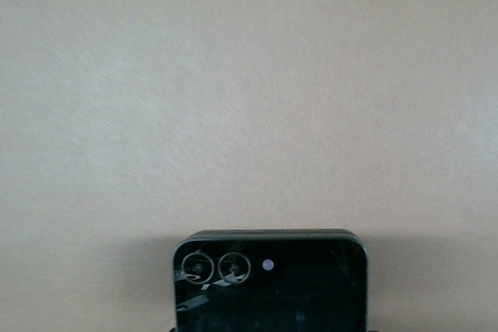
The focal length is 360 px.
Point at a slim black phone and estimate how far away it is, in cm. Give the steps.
Pixel: (271, 302)
Edges: (177, 327), (365, 327)
Apparent size = 365 - 177 = 188 px
True size ≈ 6.7 cm
Distance = focal length · true size / apparent size = 360 · 6.7 / 188 = 12.8 cm
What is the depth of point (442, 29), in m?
0.185
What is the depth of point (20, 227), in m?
0.163
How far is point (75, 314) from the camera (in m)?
0.169
